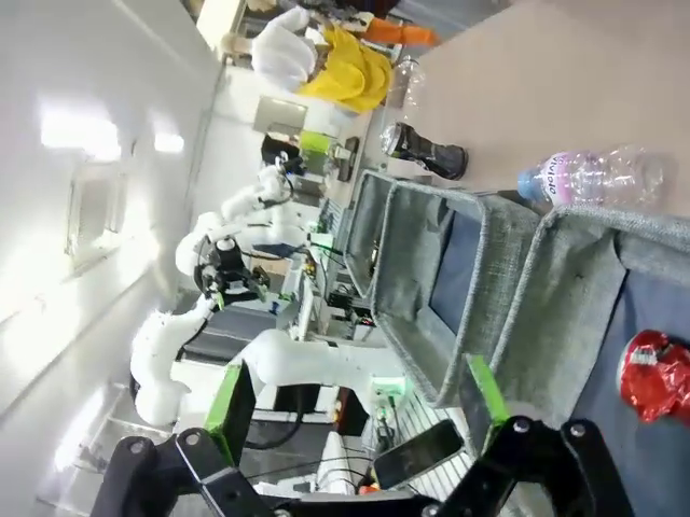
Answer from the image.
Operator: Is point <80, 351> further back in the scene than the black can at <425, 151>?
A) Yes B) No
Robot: A
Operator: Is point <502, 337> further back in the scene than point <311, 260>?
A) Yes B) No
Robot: B
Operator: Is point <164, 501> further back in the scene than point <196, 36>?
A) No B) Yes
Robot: A
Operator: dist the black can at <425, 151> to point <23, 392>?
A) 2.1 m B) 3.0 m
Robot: B
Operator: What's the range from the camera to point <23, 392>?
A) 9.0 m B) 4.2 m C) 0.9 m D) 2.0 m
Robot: D
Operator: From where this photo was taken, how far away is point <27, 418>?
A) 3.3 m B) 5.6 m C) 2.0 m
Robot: C
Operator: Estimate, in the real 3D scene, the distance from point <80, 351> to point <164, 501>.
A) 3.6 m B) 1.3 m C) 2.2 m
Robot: A
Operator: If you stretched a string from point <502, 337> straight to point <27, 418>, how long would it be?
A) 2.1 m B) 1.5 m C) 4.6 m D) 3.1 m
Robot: D
